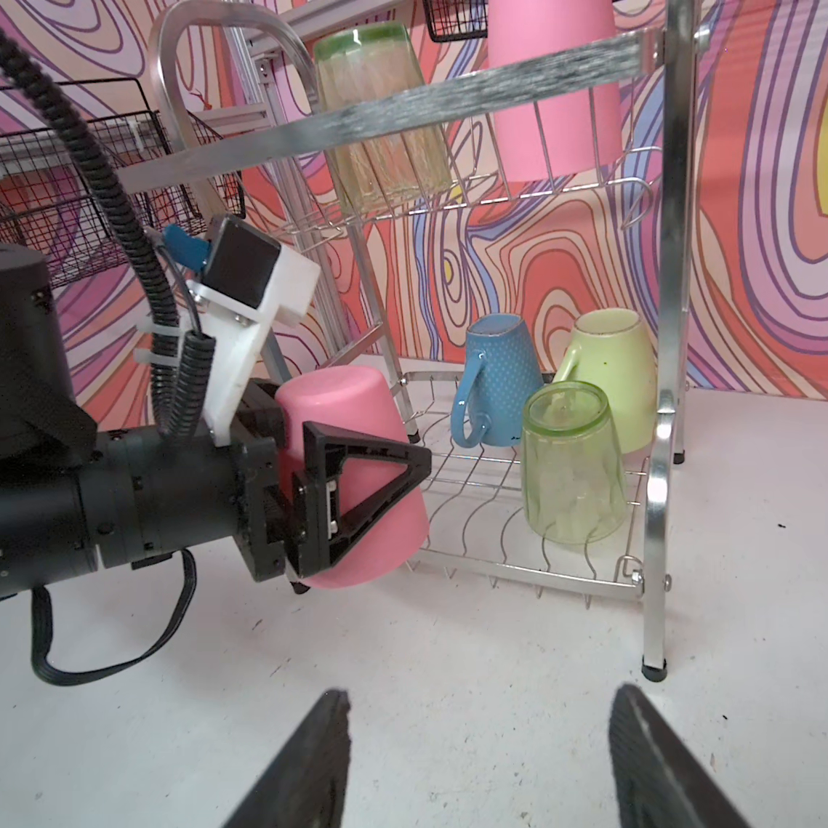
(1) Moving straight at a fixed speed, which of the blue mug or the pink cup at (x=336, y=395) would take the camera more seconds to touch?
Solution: The blue mug
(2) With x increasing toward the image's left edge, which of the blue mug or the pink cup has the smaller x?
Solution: The blue mug
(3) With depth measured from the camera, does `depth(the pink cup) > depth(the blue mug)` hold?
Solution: No
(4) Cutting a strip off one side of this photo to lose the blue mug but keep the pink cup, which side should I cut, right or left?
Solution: Right
